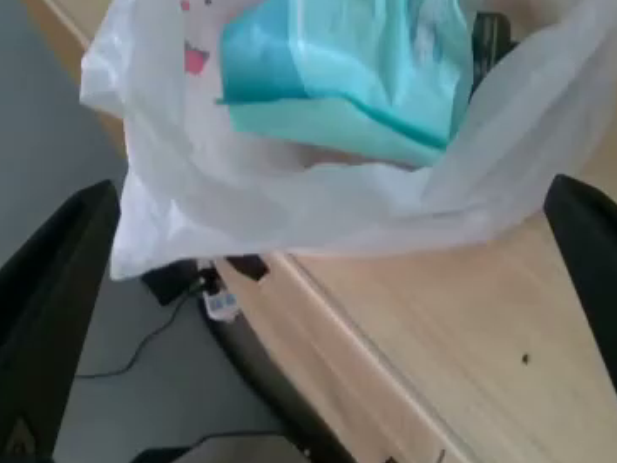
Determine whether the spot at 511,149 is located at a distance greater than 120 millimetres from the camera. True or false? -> true
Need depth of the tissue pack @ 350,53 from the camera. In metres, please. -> approx. 0.201 metres
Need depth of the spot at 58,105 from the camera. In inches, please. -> approx. 66.6 inches
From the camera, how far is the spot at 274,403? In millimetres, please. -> approx. 1147 millimetres
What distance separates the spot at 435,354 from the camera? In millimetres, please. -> approx. 251 millimetres
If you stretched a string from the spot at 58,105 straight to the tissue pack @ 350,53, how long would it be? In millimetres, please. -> approx. 1722 millimetres
